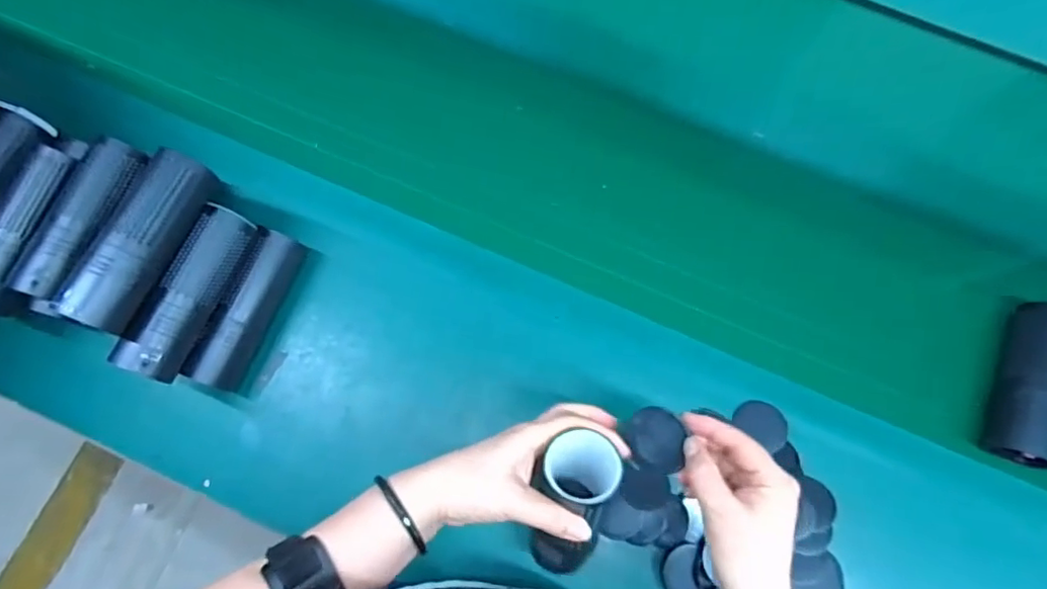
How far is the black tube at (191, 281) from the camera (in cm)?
52.9
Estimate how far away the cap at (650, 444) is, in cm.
42.8
